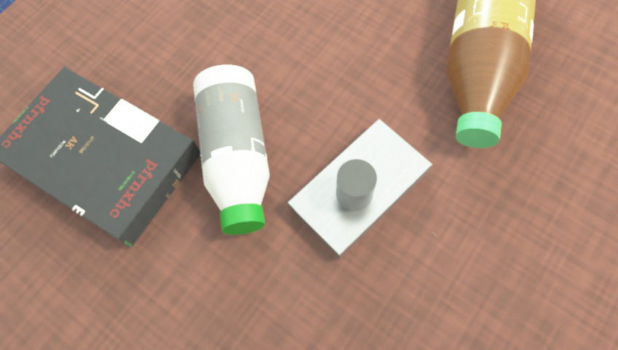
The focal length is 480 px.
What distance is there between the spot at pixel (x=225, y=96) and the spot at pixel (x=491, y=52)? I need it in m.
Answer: 0.193m
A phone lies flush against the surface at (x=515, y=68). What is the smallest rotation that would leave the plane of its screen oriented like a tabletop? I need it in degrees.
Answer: 42°
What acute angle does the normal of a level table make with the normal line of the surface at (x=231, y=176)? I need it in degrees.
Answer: 24°
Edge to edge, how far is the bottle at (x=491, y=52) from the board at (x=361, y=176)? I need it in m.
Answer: 0.026m
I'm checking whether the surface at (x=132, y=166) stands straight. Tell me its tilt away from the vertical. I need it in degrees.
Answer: 90°
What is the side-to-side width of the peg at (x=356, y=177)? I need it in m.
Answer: 0.027m
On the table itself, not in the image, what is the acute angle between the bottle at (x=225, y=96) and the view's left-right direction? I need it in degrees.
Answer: 80°
